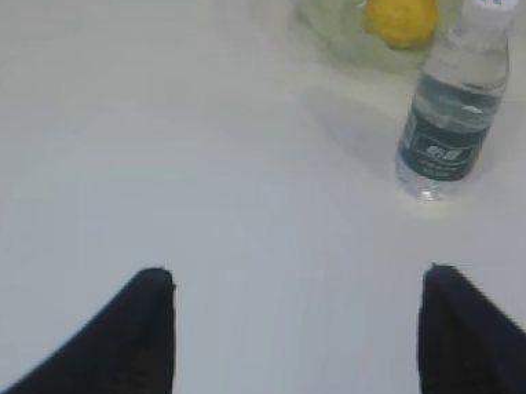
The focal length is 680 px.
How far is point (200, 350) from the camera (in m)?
0.42
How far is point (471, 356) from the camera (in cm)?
9.1
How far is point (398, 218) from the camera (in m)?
0.50
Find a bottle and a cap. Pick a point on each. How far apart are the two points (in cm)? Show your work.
Bottle: at (460, 90), depth ≈ 44.1 cm
Cap: at (492, 2), depth ≈ 40.6 cm
Gap in the image plane ≈ 5.1 cm
Depth gap = 44.1 − 40.6 = 3.5 cm
Distance = √(gap in the image plane² + depth gap²) = √(5.1² + 3.5²) = 6.2 cm
